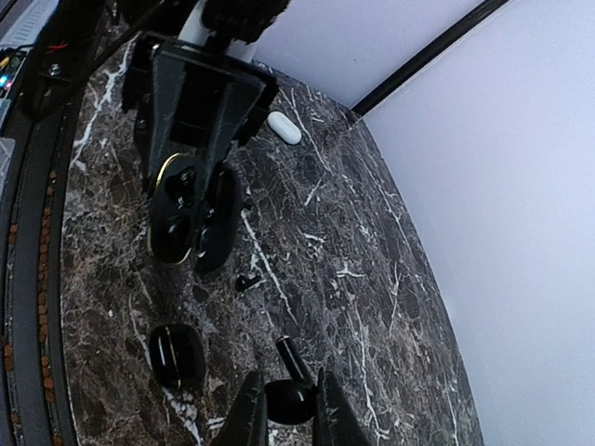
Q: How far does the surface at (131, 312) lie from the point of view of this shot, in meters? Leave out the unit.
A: 0.234
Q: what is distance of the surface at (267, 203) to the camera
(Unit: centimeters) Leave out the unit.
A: 41.3
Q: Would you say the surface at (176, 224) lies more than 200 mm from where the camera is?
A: nope
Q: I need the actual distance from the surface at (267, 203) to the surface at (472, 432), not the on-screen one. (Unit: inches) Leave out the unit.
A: 24.5
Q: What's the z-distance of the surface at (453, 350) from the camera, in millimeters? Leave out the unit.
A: 577
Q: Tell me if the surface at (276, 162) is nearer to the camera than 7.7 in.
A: nope
